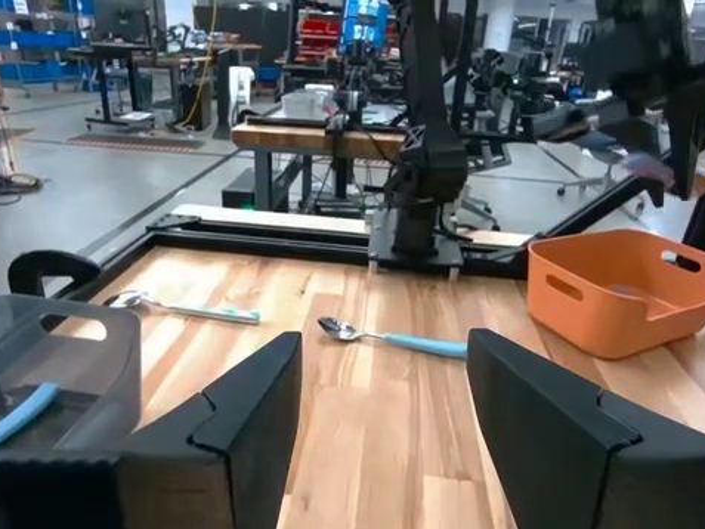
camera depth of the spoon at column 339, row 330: 0.50 metres
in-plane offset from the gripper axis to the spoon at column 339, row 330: left: 0.02 metres and down: 0.17 metres
